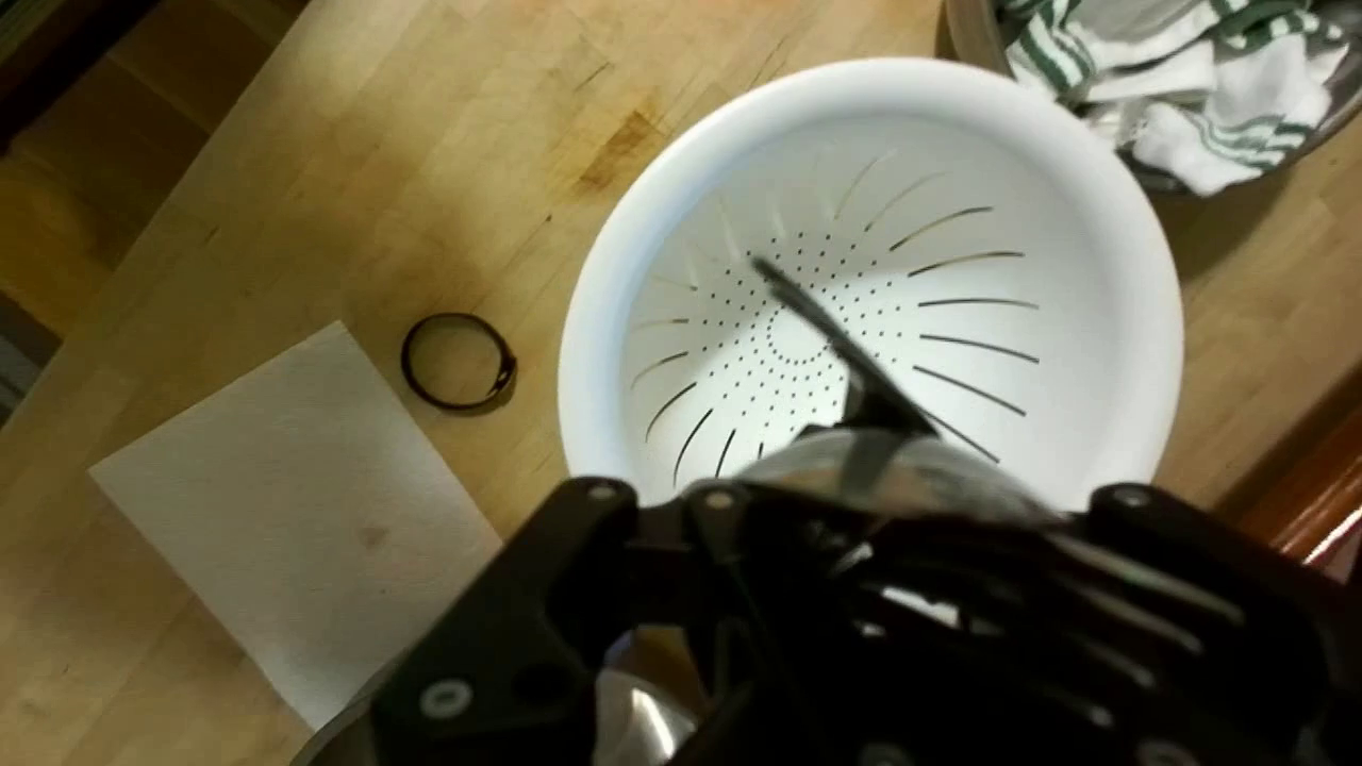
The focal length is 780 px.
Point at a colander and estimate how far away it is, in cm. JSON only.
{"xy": [915, 184], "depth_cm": 37.2}
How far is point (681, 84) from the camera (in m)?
0.434
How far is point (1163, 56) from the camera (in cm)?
38.4
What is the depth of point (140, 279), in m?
0.434
